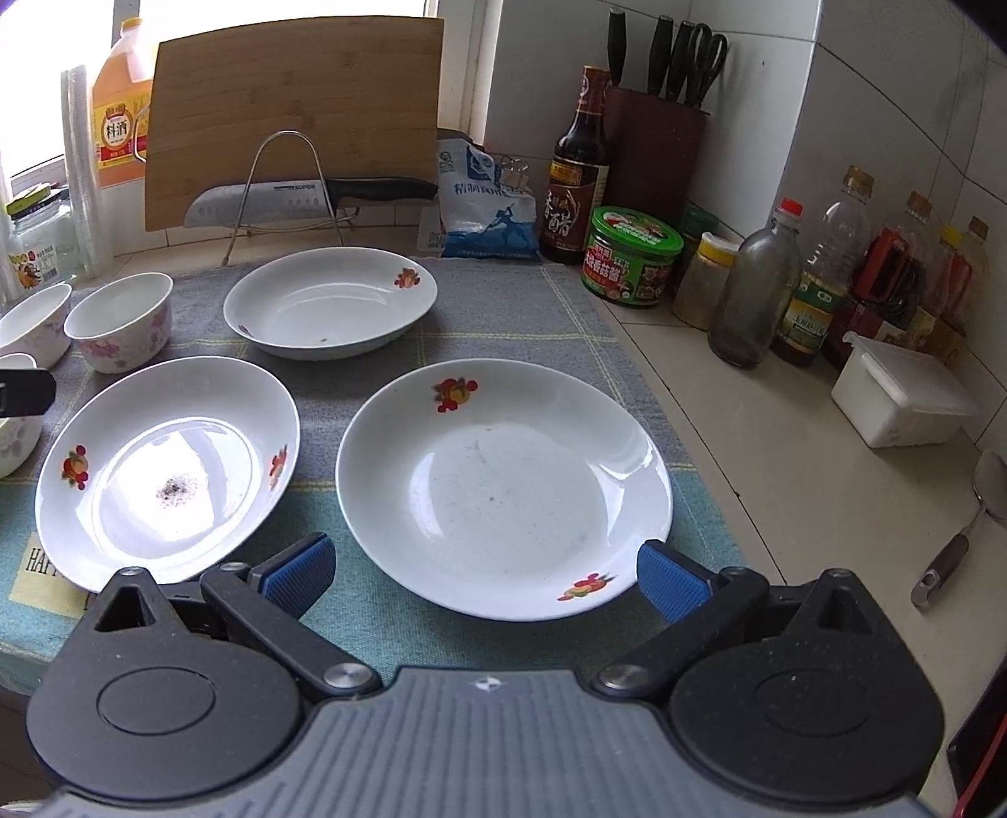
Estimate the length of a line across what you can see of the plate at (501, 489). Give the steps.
Physical span ≈ 17.2 cm
Edge pixels: (342, 443), (666, 536)
Span in the image = √((666 - 342)² + (536 - 443)²) = 337 px
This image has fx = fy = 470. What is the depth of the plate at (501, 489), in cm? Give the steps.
Distance = focal length · physical span / span in the image = 470 · 17.2 / 337 = 24.0 cm
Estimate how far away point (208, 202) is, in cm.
41.2
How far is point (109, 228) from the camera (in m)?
0.442
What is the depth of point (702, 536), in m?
0.252
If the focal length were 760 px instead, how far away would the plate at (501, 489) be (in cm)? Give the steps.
Distance = focal length · physical span / span in the image = 760 · 17.2 / 337 = 38.8 cm
